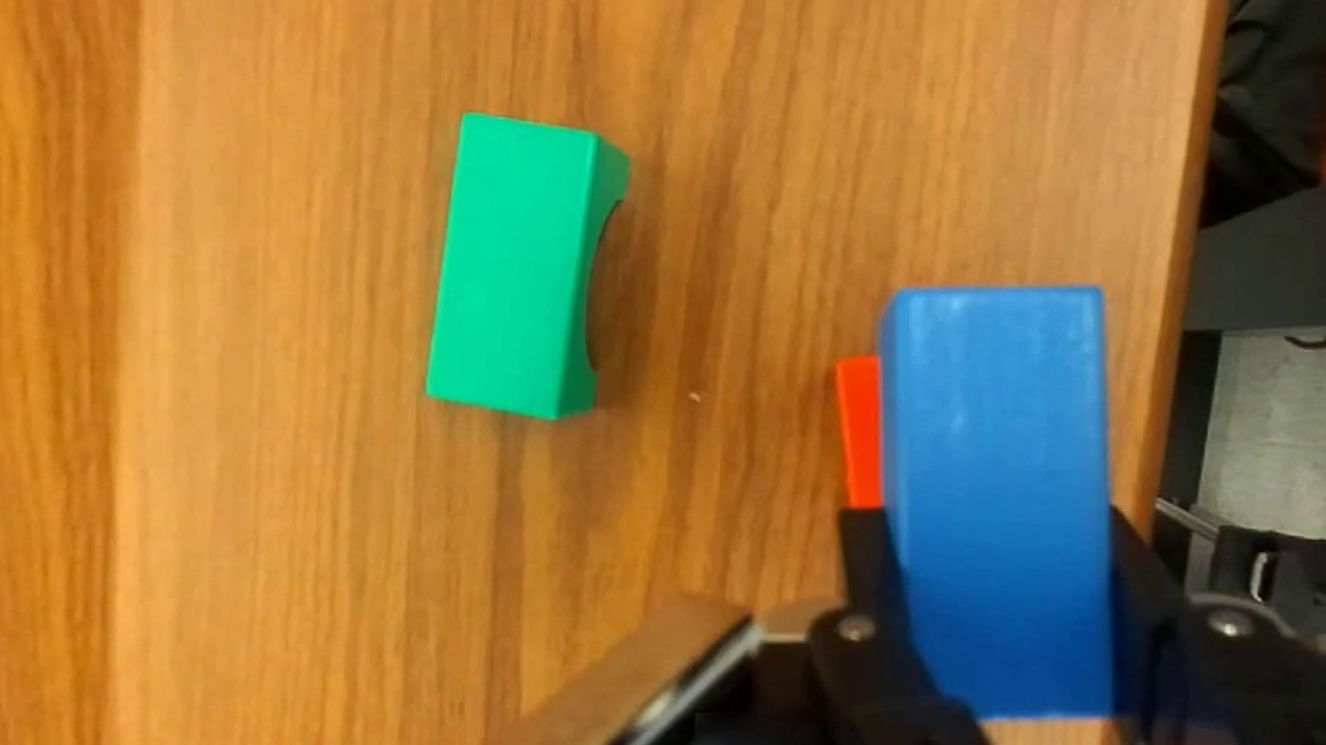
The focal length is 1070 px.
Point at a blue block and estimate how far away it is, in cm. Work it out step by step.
Position in the image: (999, 474)
Edge pixels: (988, 288), (996, 721)
Size in the image = sqrt((996 - 988)^2 + (721 - 288)^2) = 433 px
True size: about 6.2 cm
Depth = focal length * true size / size in the image = 1070 * 6.2 / 433 = 15.3 cm
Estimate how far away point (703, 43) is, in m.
0.245
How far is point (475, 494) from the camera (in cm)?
26.0
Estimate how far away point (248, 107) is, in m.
0.255
